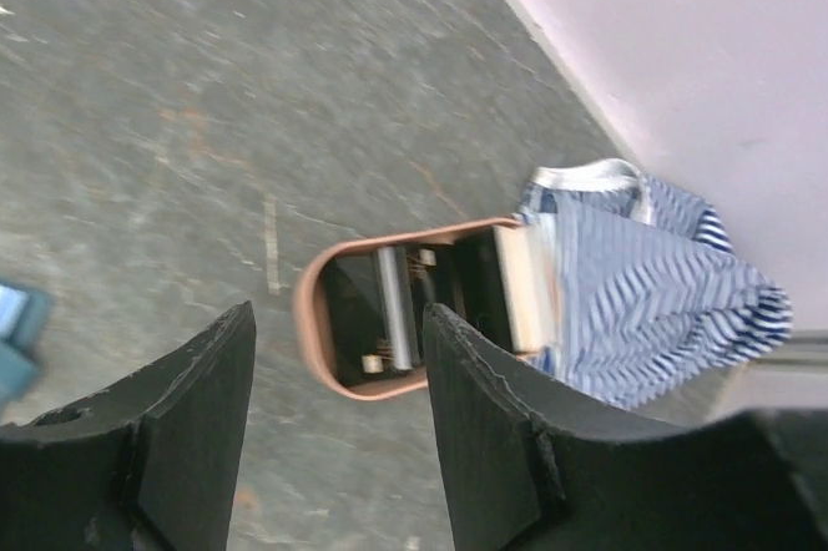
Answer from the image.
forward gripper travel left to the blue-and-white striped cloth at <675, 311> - 15.2 centimeters
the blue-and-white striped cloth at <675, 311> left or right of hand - right
